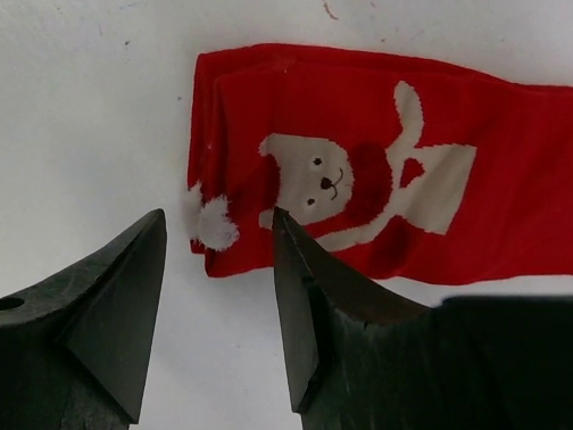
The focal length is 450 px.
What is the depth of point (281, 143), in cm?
15.2
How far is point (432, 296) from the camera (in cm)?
20.2
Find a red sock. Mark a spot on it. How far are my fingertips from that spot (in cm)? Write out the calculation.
Where the fingertips would meet: pixel (217, 220), depth ≈ 14.9 cm
Red sock: pixel (432, 172), depth ≈ 15.6 cm
Ahead = object depth - fingertip depth = 15.6 - 14.9 = 0.7 cm
Right of the fingertips ≈ 7.5 cm
Down from the fingertips ≈ -1.6 cm
Total distance = sqrt(ahead^2 + right^2 + down^2) = sqrt(0.7^2 + 7.5^2 + (-1.6)^2) = 7.7 cm
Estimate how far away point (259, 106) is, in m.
0.142
